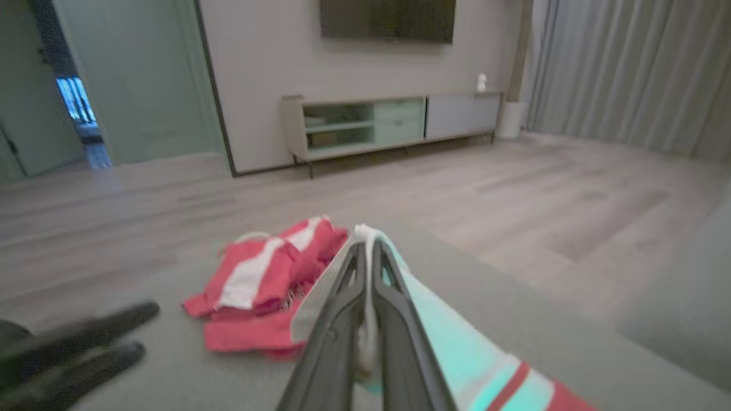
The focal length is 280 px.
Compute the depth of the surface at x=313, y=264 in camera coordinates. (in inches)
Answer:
12.3
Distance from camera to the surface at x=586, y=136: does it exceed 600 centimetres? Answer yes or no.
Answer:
no
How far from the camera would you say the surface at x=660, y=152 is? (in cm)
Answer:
236.0
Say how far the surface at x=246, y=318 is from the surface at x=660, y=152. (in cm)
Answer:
350.4
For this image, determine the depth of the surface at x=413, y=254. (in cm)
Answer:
41.8
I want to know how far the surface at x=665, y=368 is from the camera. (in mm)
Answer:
241
